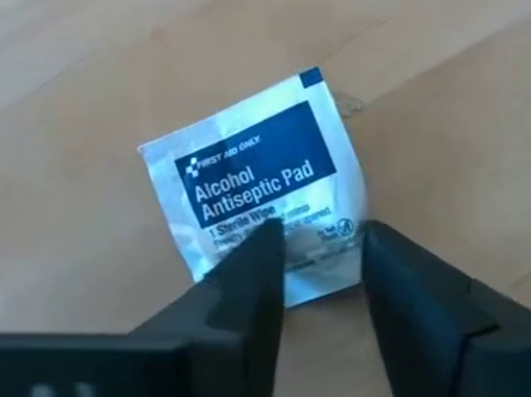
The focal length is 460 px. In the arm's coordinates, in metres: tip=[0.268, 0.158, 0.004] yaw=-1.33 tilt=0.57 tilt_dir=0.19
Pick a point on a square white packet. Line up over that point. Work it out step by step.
Square white packet: at (257, 190)
Where the gripper would land: (331, 246)
Gap right in the image ≈ -0.017 m
Gap up in the image ≈ 0.014 m
Image right, in the arm's axes = (cos(yaw), sin(yaw)) = (cos(-1.33), sin(-1.33)) = (0.238, -0.971)
Image up, in the arm's axes = (-sin(yaw), cos(yaw)) = (0.971, 0.238)
Move = gap right · image right + gap up · image up = -0.017 · (0.238, -0.971) + 0.014 · (0.971, 0.238) = (0.010, 0.020) m
Target = tip + move = (0.268, 0.158) + (0.010, 0.020) = (0.278, 0.178) m
Length of the move = √(0.010² + 0.020²) = 0.022 m
Already lined up (within 0.02 m)? 0.022 ≥ 0.02, so no
